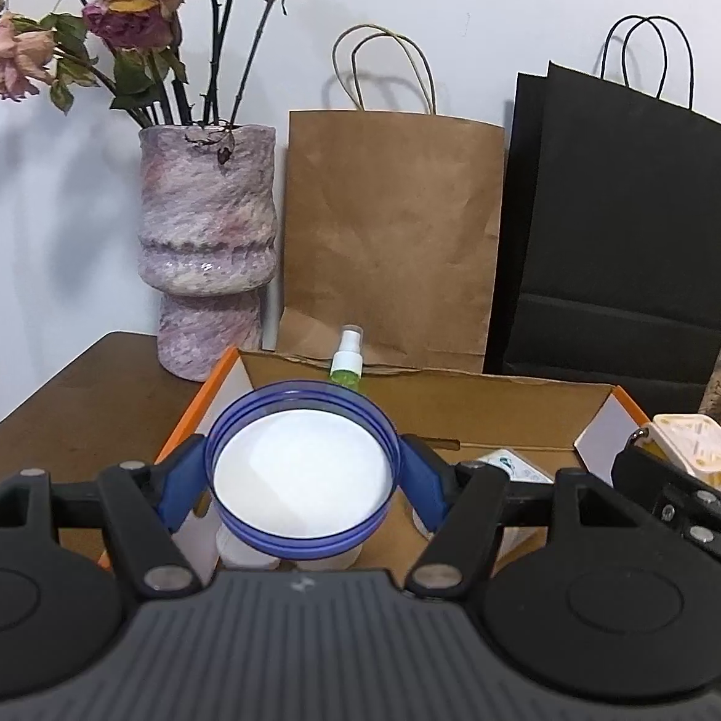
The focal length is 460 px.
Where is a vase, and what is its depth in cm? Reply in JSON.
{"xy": [207, 233], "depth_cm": 36.8}
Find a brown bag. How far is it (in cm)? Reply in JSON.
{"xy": [392, 199], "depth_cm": 39.6}
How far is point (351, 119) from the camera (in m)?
0.390
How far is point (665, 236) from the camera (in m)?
0.311
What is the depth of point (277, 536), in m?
0.122
